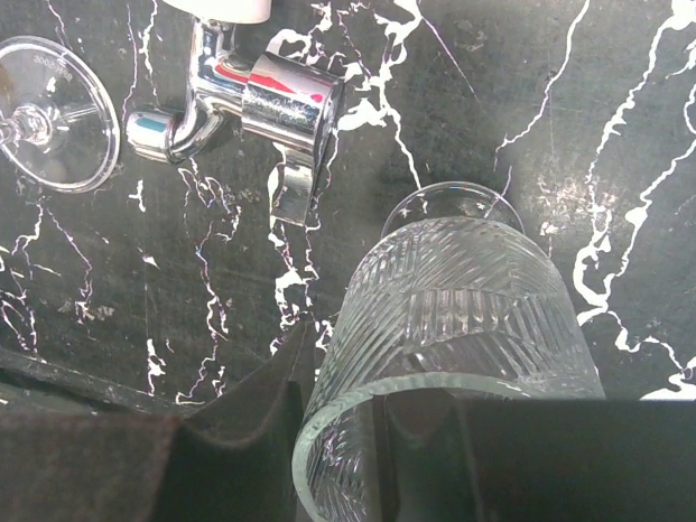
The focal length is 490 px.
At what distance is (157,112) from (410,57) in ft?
0.334

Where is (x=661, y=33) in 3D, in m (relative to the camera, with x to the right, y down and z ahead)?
(0.102, -0.074, 0.159)

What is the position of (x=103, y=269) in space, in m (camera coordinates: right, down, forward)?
(-0.129, 0.004, 0.255)

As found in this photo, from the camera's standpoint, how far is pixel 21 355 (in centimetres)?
30.5

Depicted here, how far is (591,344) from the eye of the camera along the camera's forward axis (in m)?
0.215

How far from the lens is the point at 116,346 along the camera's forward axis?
280mm

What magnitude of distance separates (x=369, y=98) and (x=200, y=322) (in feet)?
0.481

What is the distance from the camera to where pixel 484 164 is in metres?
0.190

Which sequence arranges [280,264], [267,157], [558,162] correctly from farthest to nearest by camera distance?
[280,264] → [267,157] → [558,162]

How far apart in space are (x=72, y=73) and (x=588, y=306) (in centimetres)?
24.2

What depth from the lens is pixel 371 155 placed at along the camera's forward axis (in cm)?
19.7

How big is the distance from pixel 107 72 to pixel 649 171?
0.220 m

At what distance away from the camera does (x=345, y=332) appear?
0.114 metres

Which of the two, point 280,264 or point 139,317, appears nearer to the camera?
point 280,264

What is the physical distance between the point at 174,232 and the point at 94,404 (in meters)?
0.163

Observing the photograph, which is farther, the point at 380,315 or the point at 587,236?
the point at 587,236

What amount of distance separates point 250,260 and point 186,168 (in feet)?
0.167

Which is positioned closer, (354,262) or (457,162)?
(457,162)

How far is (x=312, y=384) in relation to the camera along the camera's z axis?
10.9cm

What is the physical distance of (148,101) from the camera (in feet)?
0.680

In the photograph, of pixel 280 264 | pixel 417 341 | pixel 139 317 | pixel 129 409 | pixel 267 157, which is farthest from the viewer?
pixel 129 409

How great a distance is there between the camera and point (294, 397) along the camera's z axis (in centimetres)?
8.6

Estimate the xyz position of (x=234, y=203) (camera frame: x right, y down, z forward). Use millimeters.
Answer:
(-51, -26, 221)
